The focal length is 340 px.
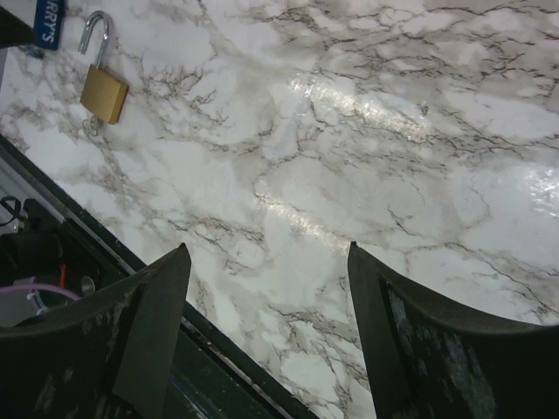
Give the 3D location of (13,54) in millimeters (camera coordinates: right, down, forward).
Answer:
(-412, -241, 522)

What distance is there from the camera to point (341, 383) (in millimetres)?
298

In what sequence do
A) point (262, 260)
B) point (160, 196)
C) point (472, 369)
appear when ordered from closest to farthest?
point (472, 369)
point (262, 260)
point (160, 196)

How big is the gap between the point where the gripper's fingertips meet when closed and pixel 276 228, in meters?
0.170

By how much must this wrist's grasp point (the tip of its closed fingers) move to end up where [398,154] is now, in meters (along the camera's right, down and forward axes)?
(0.096, -0.064, 0.114)

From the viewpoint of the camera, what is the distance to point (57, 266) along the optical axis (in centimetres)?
47.4

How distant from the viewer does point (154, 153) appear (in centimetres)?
38.9

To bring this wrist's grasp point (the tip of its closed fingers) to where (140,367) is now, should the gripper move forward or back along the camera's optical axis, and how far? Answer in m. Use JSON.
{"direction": "back", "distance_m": 0.052}

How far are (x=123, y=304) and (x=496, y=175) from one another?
24.3 cm

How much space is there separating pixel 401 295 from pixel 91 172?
46.0cm

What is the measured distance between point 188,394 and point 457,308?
38.5 cm

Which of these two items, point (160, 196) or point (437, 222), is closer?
point (437, 222)

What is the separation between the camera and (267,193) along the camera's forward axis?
1.054 ft

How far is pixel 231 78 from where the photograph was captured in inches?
13.10

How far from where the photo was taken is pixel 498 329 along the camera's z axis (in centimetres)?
6.1

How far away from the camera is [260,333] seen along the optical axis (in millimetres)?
334

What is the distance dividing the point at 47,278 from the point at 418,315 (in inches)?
22.11

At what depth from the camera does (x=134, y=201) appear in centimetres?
41.0

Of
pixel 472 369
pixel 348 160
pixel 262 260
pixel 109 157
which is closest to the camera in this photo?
pixel 472 369

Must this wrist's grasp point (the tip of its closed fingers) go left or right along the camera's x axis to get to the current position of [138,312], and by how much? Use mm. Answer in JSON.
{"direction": "left", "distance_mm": 35}

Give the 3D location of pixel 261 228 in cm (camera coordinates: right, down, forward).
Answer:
(-1.9, 1.6, 32.7)

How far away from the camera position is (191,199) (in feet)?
1.203

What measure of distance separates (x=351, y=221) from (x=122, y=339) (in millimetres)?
222

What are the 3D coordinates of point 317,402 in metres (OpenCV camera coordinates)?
(0.032, 0.174, 0.310)

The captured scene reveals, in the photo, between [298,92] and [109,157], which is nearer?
[298,92]

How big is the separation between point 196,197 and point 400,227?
208mm
